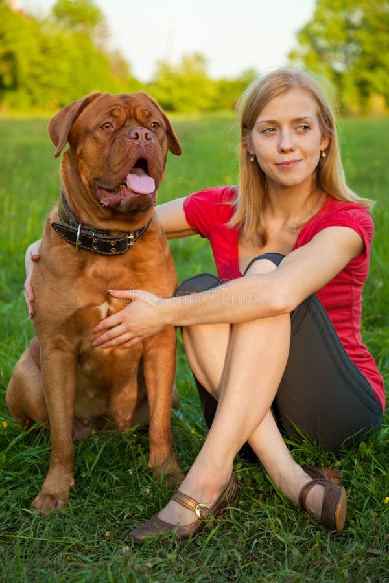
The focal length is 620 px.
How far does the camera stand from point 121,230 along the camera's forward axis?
266 cm

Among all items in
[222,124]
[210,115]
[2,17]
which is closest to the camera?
[222,124]

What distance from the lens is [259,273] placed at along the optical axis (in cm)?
236

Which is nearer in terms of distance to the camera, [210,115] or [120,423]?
[120,423]

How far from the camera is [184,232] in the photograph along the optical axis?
318 centimetres

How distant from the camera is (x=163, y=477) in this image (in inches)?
97.5

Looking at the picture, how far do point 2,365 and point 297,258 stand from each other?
1922 millimetres

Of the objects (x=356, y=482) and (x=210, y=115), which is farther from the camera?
(x=210, y=115)

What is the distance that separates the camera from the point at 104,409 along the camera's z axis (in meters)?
2.90

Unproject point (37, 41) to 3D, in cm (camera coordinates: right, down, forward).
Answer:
(-824, -1319, 3269)

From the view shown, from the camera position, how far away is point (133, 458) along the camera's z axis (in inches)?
106

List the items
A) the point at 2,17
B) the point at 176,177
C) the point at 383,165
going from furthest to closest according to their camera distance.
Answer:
the point at 2,17 → the point at 383,165 → the point at 176,177

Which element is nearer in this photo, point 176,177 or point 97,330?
point 97,330

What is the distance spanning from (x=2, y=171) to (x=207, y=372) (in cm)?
685

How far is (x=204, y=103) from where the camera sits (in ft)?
126

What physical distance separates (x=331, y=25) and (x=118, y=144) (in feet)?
153

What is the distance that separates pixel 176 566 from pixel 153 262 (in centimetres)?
119

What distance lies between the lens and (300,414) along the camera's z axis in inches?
98.3

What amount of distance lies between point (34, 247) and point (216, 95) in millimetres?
38297

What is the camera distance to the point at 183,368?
12.5ft

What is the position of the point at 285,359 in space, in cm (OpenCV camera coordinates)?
(34, 25, 229)

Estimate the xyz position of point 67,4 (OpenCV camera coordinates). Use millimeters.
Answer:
(-8958, -20218, 43656)

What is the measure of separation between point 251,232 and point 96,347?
88 cm
